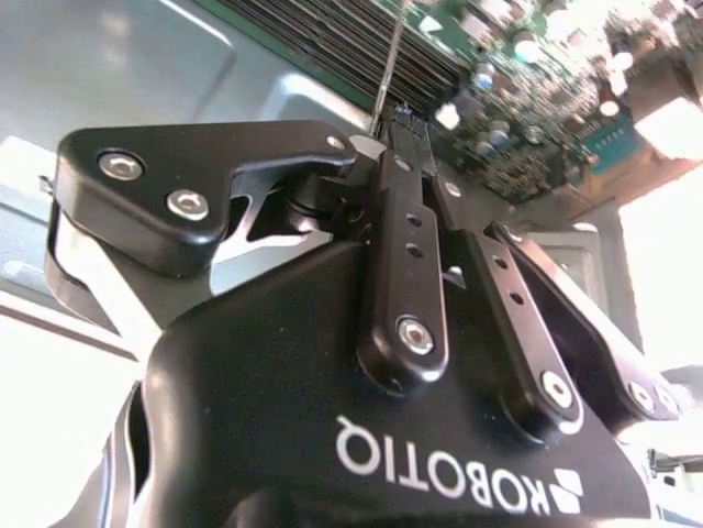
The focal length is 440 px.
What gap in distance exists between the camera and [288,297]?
67 millimetres

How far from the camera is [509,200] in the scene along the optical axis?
0.249 metres

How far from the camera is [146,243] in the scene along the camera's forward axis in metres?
0.067

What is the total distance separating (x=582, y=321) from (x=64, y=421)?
0.317 meters

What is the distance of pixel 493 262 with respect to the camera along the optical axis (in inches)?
3.56

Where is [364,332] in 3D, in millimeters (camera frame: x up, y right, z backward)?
(-10, 2, -64)

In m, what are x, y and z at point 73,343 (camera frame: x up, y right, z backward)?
(-0.052, -0.181, -0.282)

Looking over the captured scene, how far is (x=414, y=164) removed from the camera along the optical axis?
12.2 cm

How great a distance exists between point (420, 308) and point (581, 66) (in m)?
0.164

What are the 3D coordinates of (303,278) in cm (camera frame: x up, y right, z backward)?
(-0.3, -0.8, -7.1)

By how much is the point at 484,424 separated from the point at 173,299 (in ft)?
0.166

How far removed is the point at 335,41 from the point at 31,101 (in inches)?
4.64

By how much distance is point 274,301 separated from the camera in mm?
65

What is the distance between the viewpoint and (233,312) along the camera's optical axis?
6.0 centimetres

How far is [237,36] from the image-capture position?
0.643 ft

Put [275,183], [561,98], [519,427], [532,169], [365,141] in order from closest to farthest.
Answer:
1. [519,427]
2. [275,183]
3. [365,141]
4. [561,98]
5. [532,169]

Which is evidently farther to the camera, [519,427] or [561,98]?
[561,98]

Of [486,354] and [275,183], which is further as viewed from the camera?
[275,183]

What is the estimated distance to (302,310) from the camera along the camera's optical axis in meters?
0.066

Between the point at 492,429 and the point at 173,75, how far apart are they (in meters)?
0.174

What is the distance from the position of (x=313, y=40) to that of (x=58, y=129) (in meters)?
0.108

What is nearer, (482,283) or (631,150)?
(482,283)

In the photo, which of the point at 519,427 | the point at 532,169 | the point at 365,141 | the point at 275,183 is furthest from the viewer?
the point at 532,169
